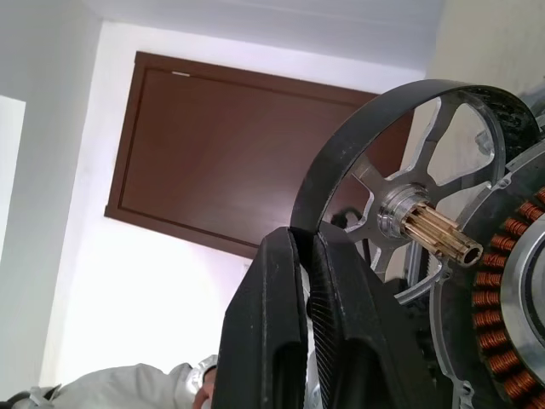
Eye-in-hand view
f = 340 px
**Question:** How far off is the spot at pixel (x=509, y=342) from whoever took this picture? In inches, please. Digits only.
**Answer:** 4.8

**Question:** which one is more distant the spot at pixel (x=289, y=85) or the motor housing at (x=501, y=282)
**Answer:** spot at pixel (x=289, y=85)

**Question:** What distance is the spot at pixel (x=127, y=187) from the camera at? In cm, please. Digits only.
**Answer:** 133.7

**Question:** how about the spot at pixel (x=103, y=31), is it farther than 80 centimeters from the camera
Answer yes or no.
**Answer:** Yes.

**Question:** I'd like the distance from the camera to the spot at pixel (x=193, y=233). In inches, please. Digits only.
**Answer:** 51.5

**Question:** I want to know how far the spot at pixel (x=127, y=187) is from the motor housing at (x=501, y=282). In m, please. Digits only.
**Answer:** 1.383

